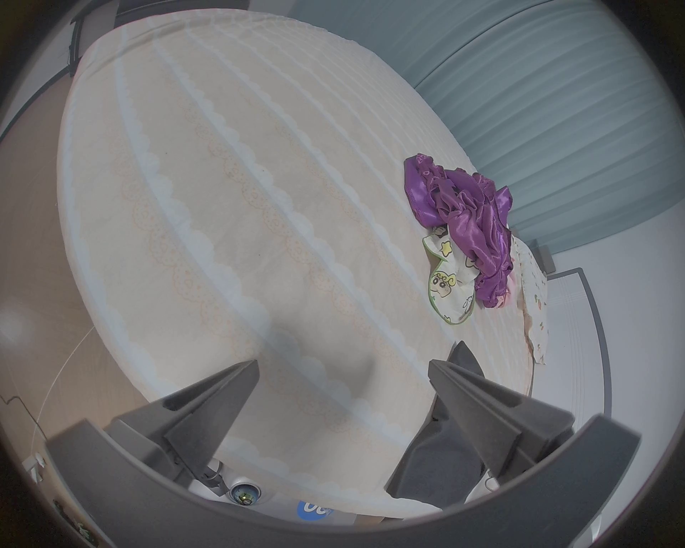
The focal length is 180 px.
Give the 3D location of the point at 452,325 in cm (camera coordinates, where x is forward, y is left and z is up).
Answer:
(24.5, -16.6, -7.7)

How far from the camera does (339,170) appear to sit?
195 mm

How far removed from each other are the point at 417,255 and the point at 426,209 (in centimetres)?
7.8

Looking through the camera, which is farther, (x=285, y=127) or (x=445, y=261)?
(x=445, y=261)

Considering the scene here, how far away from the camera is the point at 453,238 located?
21.3 cm

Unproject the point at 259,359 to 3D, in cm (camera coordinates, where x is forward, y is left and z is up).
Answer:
(10.8, 5.3, -5.5)

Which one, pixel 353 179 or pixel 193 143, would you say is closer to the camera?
pixel 193 143

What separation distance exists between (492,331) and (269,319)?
0.465 m

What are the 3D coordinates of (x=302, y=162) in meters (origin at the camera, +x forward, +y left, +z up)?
(0.169, 0.040, 0.113)

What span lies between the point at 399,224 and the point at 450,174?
0.161 metres

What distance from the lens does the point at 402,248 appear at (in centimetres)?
21.9

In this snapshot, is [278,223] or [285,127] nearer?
[278,223]

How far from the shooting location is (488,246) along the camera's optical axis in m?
0.215

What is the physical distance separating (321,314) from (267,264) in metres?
0.056

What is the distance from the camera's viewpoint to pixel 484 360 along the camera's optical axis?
0.293m

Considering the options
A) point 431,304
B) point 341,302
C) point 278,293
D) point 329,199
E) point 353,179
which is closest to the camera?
point 278,293

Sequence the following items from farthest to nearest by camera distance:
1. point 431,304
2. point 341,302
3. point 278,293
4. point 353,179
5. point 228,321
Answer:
point 431,304 > point 353,179 > point 341,302 > point 278,293 > point 228,321

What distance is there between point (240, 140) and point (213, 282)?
13.5cm

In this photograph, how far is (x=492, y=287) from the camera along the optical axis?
0.900 ft

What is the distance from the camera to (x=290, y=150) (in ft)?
0.542

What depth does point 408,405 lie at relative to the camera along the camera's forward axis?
164 millimetres

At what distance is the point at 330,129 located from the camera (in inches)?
8.19

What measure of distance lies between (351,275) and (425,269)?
124 mm
